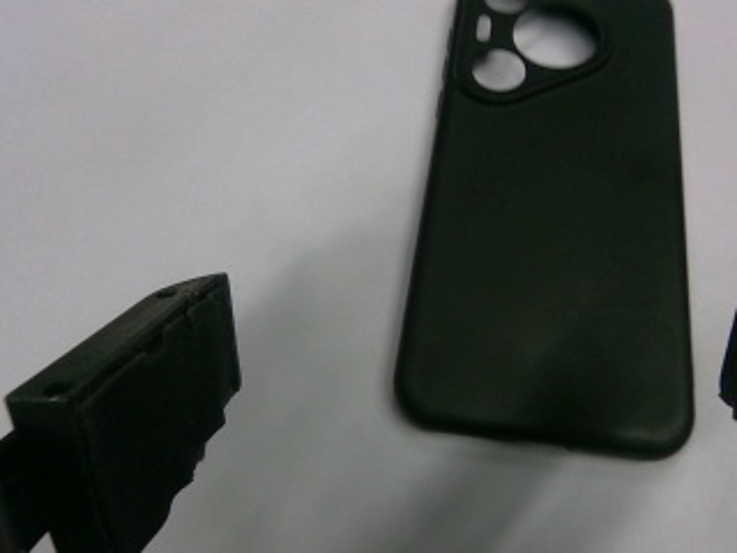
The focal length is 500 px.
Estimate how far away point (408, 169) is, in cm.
16.3
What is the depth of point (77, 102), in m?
0.176
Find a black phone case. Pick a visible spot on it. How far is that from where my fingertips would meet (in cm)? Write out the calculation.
Where the fingertips would meet: at (475, 310), depth ≈ 11.4 cm
Black phone case: at (546, 339), depth ≈ 13.2 cm
Ahead = object depth - fingertip depth = 13.2 - 11.4 = 1.8 cm
Right of the fingertips ≈ 2.1 cm
Down from the fingertips ≈ 0.9 cm
Straight-line distance = sqrt(ahead^2 + right^2 + down^2) = sqrt(1.8^2 + 2.1^2 + 0.9^2) = 2.9 cm
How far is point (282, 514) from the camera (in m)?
0.127
